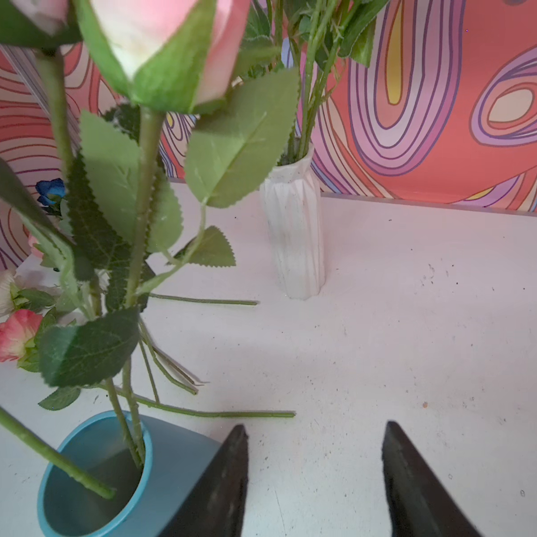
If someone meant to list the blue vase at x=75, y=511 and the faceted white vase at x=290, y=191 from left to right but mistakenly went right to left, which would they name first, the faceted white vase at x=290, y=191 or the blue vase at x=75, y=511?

the faceted white vase

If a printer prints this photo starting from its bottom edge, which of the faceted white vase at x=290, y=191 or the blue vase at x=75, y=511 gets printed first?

the blue vase

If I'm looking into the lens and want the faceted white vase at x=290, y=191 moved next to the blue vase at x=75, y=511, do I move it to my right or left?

right

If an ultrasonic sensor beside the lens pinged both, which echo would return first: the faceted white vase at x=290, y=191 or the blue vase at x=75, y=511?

the blue vase

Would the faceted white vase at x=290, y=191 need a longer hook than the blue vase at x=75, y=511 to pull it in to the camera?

yes

